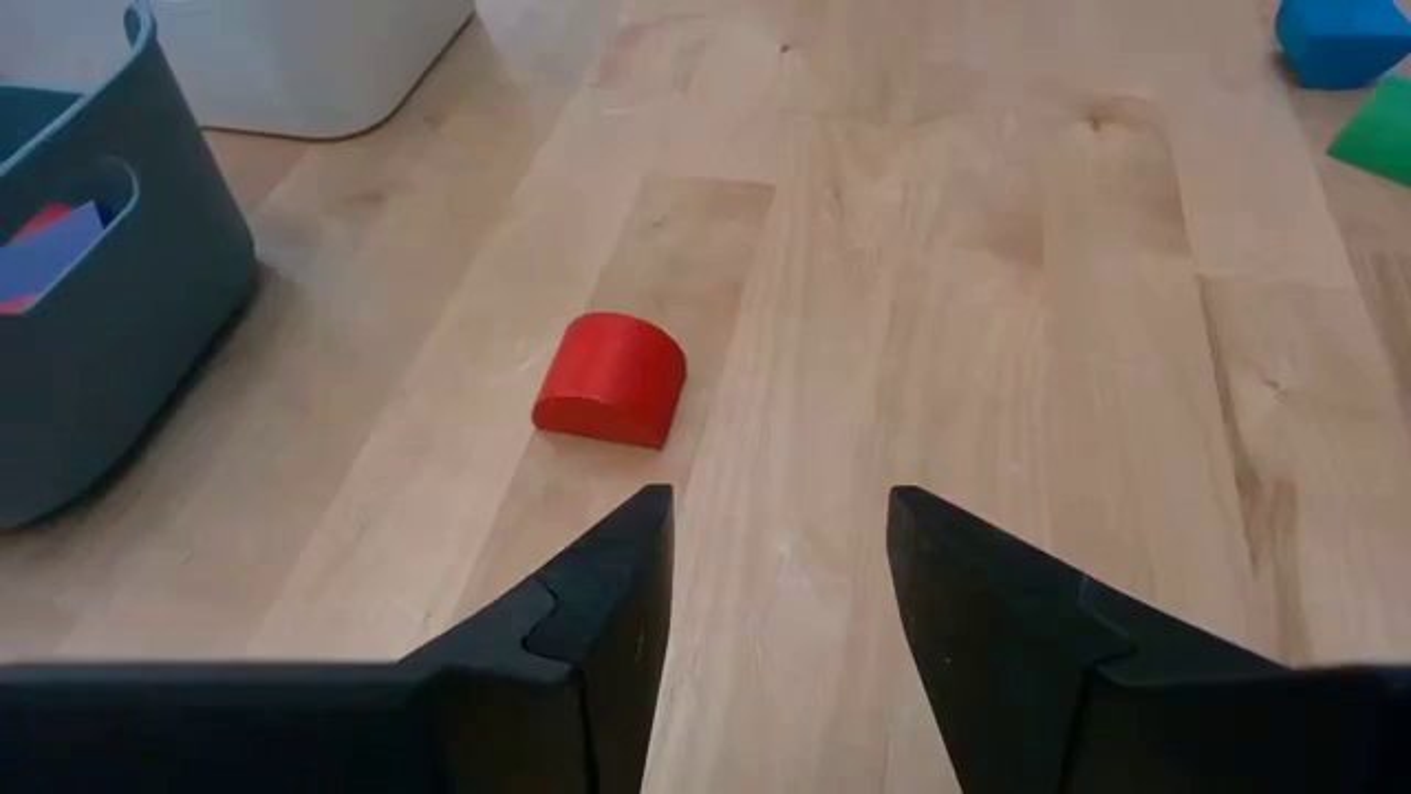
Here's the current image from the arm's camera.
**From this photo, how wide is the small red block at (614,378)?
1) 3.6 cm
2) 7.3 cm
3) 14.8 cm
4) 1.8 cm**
1

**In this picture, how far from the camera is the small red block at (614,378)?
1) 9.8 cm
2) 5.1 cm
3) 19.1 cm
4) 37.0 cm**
3

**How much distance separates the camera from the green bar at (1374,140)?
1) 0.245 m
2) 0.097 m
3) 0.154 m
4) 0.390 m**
1

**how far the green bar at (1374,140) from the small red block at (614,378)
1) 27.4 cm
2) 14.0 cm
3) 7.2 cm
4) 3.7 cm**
1

